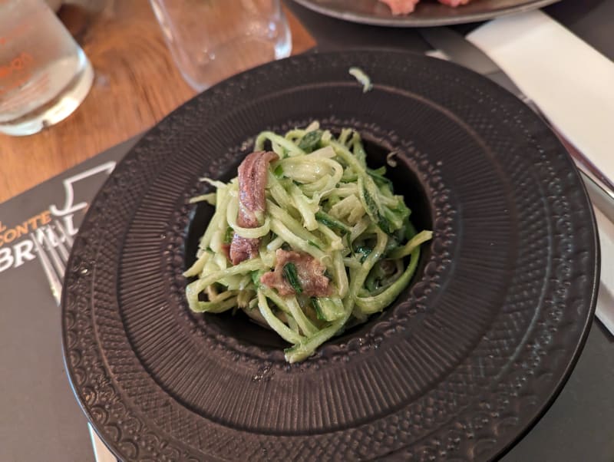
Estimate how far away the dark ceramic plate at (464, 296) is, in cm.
24.2
